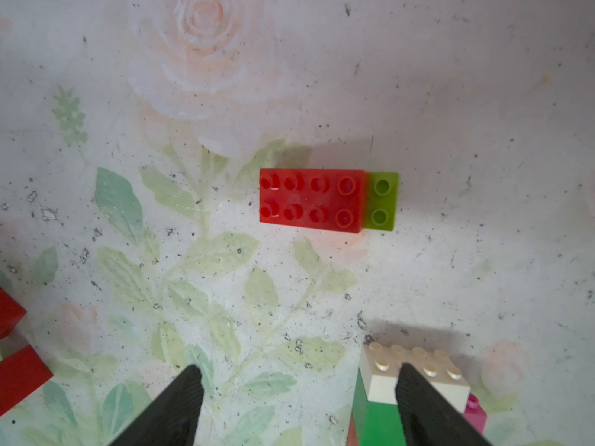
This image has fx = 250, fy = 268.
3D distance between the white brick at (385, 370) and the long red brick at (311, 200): 12 centimeters
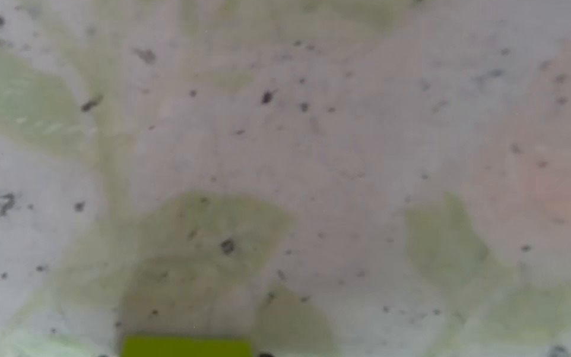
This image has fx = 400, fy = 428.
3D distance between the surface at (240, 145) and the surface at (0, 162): 5 centimeters
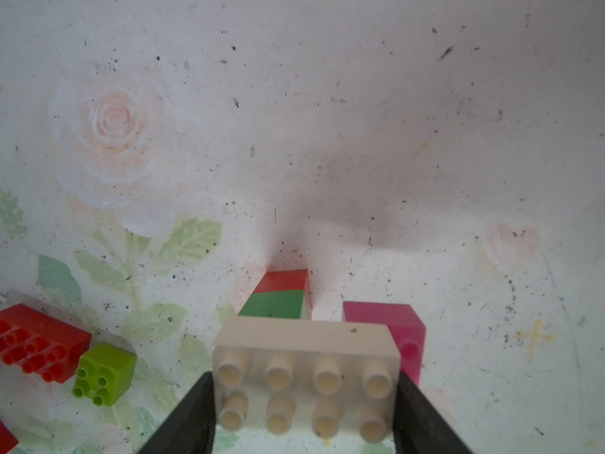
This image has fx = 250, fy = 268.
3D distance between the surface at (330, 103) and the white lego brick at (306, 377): 15 centimeters
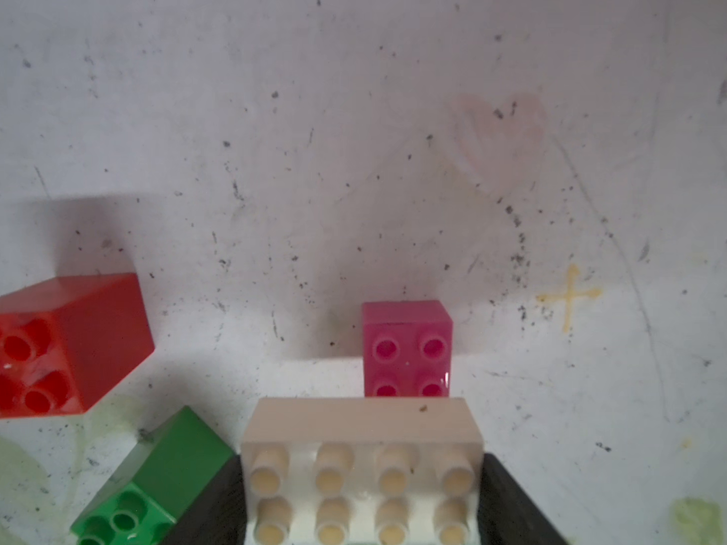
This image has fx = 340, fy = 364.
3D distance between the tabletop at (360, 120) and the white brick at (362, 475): 10 centimeters
